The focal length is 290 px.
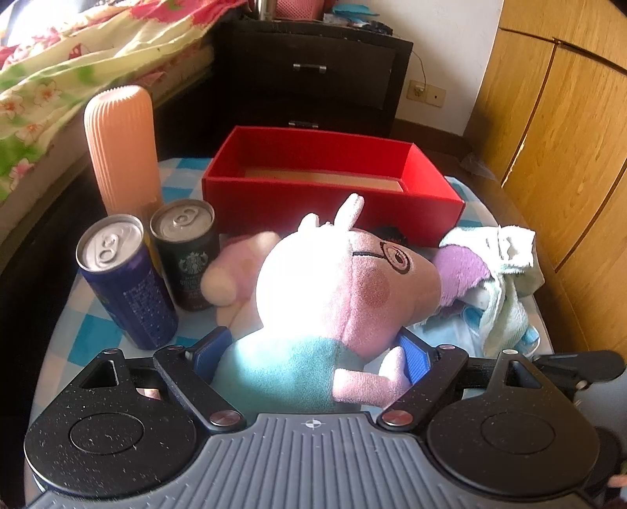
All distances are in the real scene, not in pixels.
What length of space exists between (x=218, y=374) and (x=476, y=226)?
42.1 cm

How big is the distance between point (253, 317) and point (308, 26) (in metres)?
0.76

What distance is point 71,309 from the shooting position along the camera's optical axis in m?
0.23

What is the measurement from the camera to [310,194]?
0.28 m

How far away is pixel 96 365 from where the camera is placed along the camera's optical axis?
2.85 inches

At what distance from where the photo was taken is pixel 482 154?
970 mm

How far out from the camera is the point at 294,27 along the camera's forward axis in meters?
0.58

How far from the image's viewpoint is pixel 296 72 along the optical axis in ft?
2.21

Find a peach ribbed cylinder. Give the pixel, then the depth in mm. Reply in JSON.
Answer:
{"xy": [122, 149], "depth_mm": 169}

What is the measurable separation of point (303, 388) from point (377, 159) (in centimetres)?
40.8

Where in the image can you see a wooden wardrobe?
(557, 157)

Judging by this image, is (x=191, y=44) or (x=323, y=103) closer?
(x=191, y=44)

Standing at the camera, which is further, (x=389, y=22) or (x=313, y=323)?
(x=389, y=22)

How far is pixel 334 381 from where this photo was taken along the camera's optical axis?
0.10m

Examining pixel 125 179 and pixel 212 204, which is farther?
pixel 212 204

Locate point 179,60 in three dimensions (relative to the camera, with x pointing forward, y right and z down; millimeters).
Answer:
(470, -288, -441)

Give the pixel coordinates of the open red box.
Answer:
(333, 204)

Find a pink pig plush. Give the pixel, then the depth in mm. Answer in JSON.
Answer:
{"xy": [333, 282], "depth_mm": 113}

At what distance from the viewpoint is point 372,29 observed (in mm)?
638

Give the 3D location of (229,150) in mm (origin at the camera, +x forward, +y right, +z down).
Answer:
(349, -108, -149)

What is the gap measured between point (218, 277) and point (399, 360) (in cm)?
13.5
